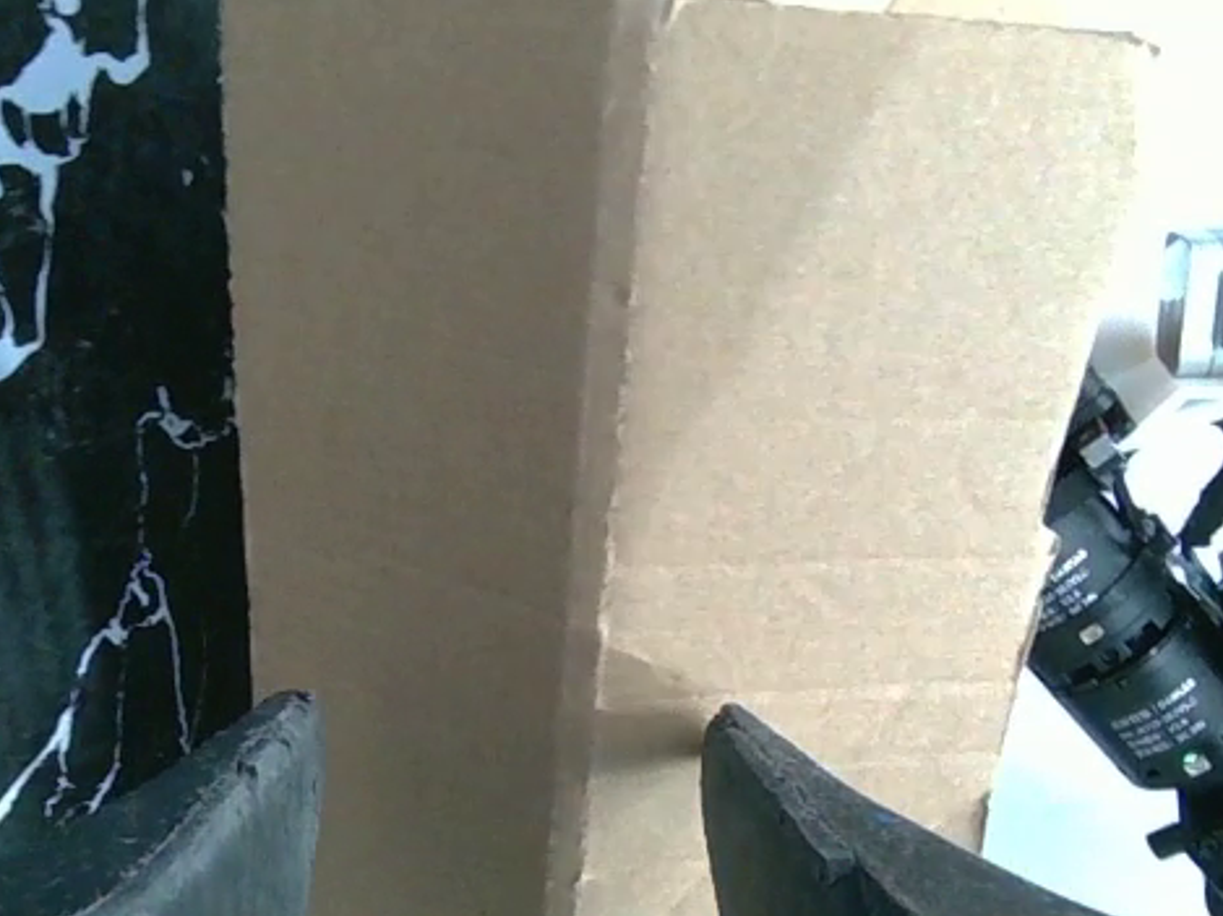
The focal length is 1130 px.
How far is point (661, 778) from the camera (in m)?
0.155
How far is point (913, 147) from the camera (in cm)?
13.0
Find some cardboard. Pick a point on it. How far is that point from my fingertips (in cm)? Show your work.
Where the fingertips would meet: pixel (506, 719), depth ~ 14.9 cm
Cardboard: pixel (679, 236), depth ~ 12.8 cm
Forward = object depth - fingertip depth = 12.8 - 14.9 = -2.1 cm
Right of the fingertips ~ 2.0 cm
Down from the fingertips ~ -5.7 cm
Total distance = sqrt(forward**2 + right**2 + down**2) = sqrt((-2.1)**2 + 2.0**2 + (-5.7)**2) = 6.4 cm
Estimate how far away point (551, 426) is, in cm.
13.7
